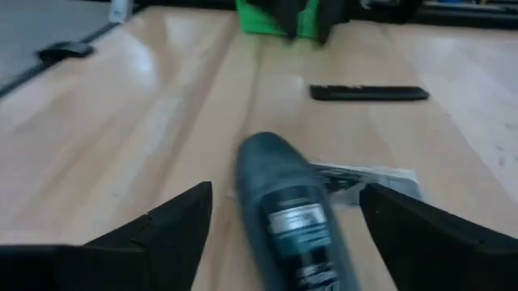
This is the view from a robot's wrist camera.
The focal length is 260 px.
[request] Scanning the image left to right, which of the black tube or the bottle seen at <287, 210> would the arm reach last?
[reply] the black tube
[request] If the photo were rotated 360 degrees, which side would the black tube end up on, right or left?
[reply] right
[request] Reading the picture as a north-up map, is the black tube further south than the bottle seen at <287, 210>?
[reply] no
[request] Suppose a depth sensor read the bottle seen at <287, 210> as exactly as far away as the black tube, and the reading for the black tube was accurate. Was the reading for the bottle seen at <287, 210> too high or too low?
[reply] too high
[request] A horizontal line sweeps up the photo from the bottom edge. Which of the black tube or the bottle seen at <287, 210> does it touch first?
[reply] the bottle
